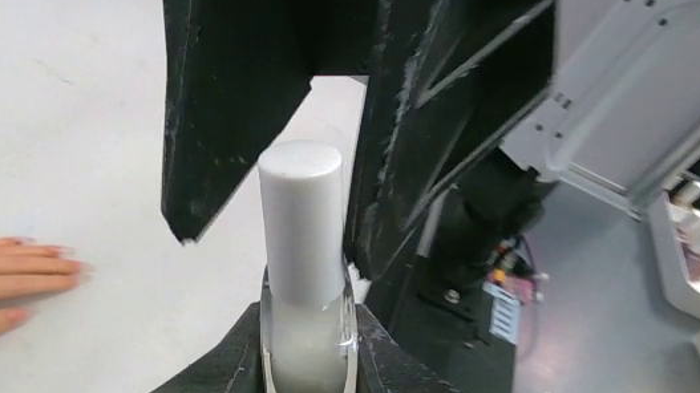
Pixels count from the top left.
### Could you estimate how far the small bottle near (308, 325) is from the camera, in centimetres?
Roughly 11.4 cm from the viewpoint.

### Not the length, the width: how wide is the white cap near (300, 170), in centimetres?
It's about 1.6 cm across.

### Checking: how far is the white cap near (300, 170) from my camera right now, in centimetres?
Looks like 9.4 cm.

